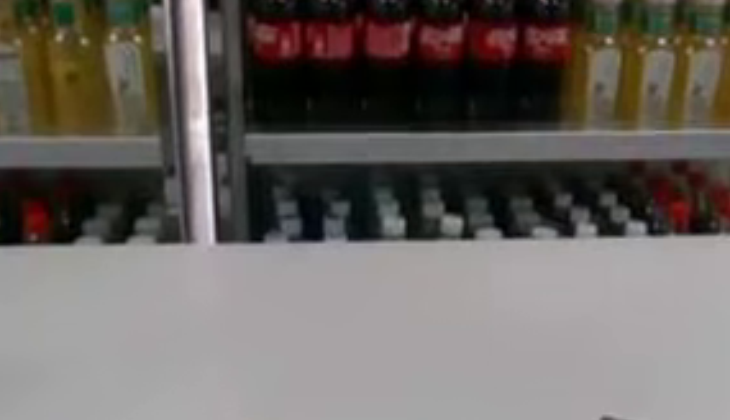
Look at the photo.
Input: Say how far the spot at (575, 6) is from the spot at (431, 44). Report lengths in centimetres.
Output: ~22.3 centimetres.
Input: What's the range from the camera to the spot at (575, 6)? Report lengths in centimetres.
Output: ~117.6 centimetres.
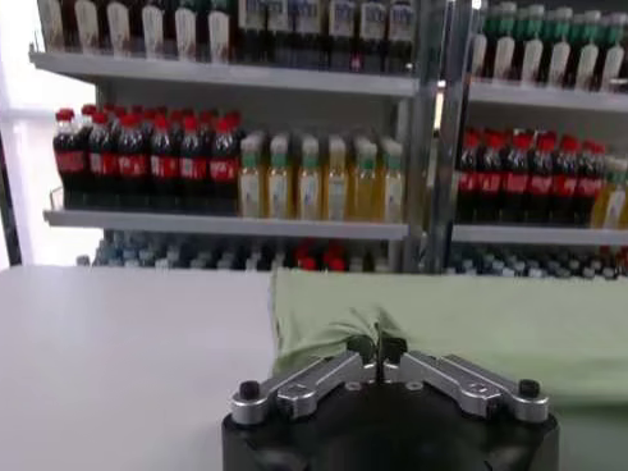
Input: Say how far the spot at (182, 265) is from the spot at (553, 385). Report lengths in centimetres.
Output: ~101.6 centimetres.
Input: What's the range from the camera to the spot at (417, 37)? Report lengths in centimetres.
Output: ~101.9 centimetres.
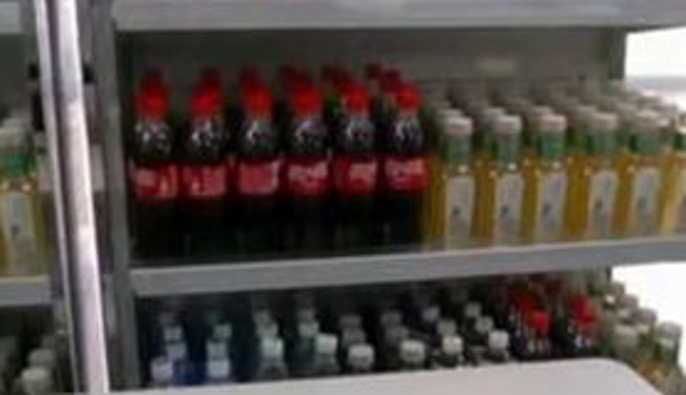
Input: Say how far the spot at (70, 366) is from the spot at (386, 304). Report lengths in centimetres.
Output: ~55.8 centimetres.
Input: What's the range from the camera to the spot at (139, 245)? Report lengths in centimetres.
Output: ~114.5 centimetres.
